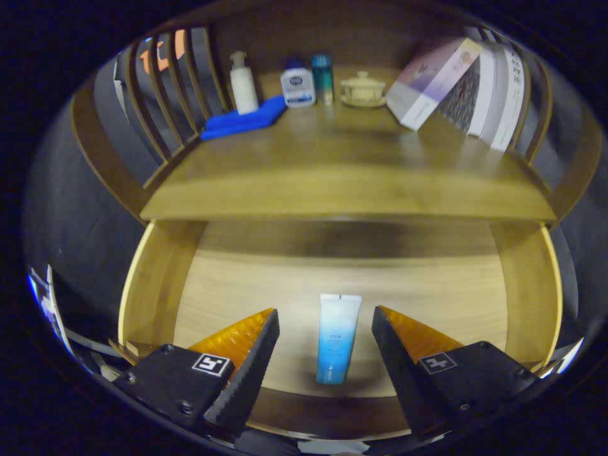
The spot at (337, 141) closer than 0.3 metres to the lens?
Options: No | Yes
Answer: Yes
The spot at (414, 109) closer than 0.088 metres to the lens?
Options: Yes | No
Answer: No
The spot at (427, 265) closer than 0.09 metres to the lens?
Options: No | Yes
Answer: No
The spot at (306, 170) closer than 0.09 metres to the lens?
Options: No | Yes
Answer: No
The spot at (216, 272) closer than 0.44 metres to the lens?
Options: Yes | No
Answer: Yes
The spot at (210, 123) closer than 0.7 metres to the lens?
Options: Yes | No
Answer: Yes
